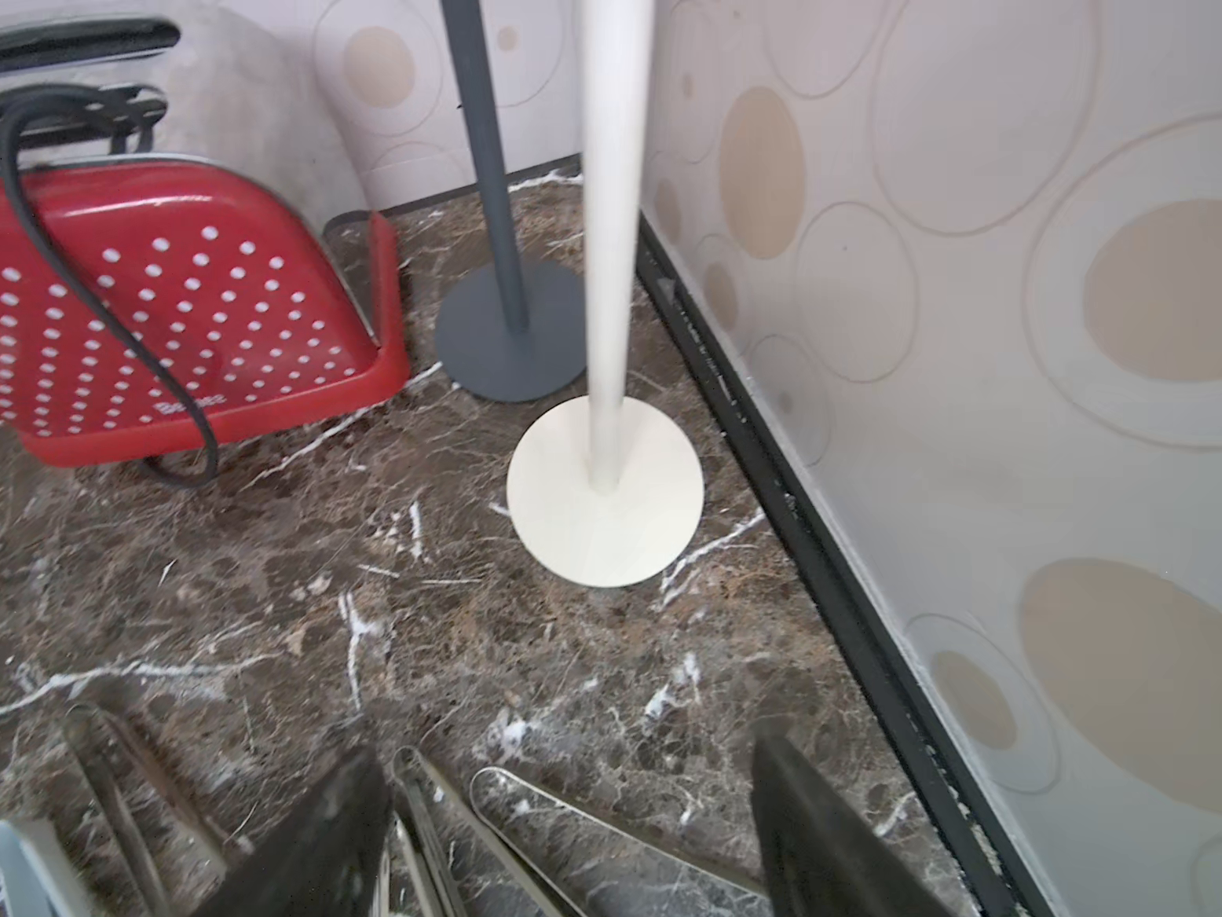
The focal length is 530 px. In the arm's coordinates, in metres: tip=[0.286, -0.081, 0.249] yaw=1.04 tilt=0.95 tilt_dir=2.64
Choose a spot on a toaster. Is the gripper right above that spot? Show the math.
Toaster: at (221, 237)
Going straight down, the gripper lands at: (586, 770)
Error right in the picture ~ -0.184 m
Error up in the picture ~ 0.222 m
Picture right, in the arm's axes = (cos(yaw), sin(yaw)) = (cos(1.04), sin(1.04)) = (0.506, 0.862)
Picture up, in the arm's axes = (-sin(yaw), cos(yaw)) = (-0.862, 0.506)
Move = error right * picture right + error up * picture up = -0.184 * (0.506, 0.862) + 0.222 * (-0.862, 0.506) = (-0.284, -0.046) m
Target = tip + move = (0.286, -0.081) + (-0.284, -0.046) = (0.002, -0.127) m
Distance to move = sqrt((-0.284)**2 + (-0.046)**2) = 0.288 m
Lined up (within 0.02 m)? 0.288 >= 0.02, so no
